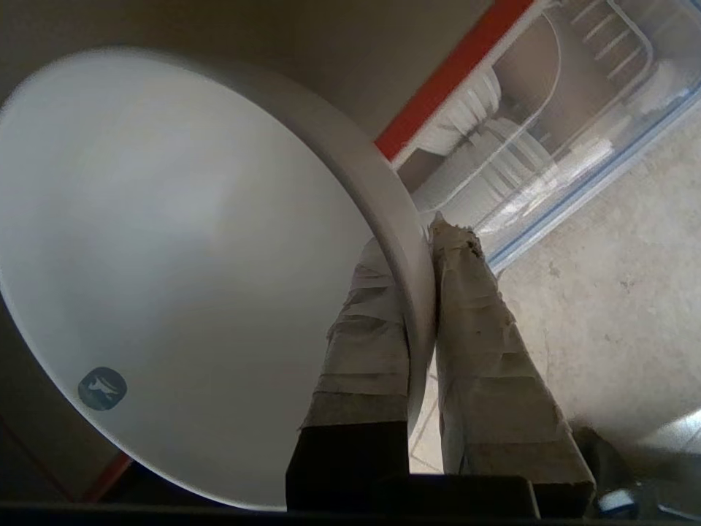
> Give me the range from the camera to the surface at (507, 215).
Approx. 33.9 cm
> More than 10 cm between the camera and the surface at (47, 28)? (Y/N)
Y
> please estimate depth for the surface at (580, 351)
Approx. 64.3 cm
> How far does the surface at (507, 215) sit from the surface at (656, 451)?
Approx. 53.5 cm
